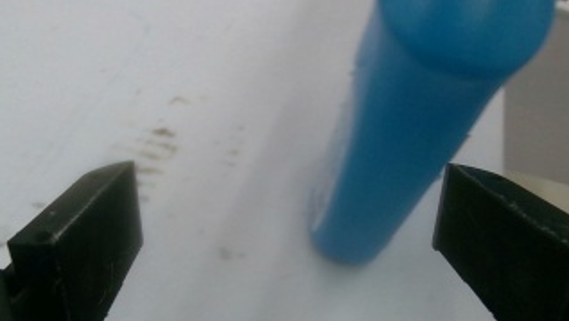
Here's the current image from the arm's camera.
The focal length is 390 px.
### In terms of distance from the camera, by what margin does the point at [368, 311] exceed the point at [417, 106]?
9.3 centimetres

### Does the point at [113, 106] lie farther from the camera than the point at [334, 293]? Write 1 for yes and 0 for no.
1

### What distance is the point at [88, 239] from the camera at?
7.4 centimetres

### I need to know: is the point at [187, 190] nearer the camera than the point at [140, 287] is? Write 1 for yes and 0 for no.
0

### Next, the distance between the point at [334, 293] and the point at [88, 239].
17.9 centimetres

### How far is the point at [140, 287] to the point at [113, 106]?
14.4 centimetres

